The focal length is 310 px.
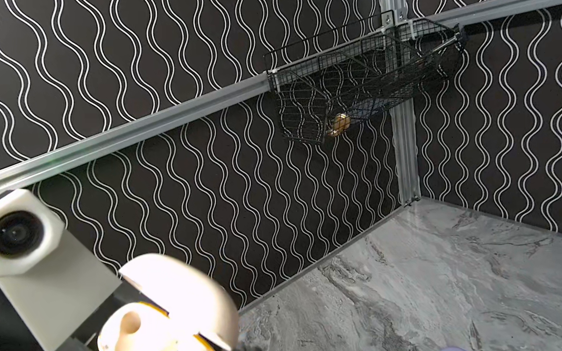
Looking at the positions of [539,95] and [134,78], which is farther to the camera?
[539,95]

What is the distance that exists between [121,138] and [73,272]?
35.3 centimetres

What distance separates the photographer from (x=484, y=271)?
0.585 meters

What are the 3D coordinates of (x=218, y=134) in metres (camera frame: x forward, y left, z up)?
(0.579, 0.121, 0.073)

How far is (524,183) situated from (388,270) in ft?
1.062

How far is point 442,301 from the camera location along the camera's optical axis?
54.5 cm

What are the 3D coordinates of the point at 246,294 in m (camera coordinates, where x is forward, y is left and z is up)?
(0.683, 0.081, -0.254)

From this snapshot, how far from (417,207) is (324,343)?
44.2 centimetres

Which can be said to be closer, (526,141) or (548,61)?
(548,61)

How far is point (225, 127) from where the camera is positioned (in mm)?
584

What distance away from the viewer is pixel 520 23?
0.608 m

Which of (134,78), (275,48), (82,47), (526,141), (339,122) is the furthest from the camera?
(526,141)

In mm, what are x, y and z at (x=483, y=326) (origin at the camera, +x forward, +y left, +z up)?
(490, -298, -213)

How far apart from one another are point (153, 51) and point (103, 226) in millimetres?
286

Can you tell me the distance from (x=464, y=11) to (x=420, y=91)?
19.0 centimetres

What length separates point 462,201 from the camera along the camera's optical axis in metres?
0.809

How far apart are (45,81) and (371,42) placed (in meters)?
0.641

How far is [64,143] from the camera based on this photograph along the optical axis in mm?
438

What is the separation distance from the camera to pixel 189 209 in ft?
1.877

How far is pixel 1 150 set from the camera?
39.6 cm

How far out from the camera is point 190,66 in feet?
1.730

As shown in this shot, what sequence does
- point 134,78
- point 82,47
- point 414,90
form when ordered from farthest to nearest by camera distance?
point 414,90, point 134,78, point 82,47

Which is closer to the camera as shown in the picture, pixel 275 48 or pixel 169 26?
pixel 169 26
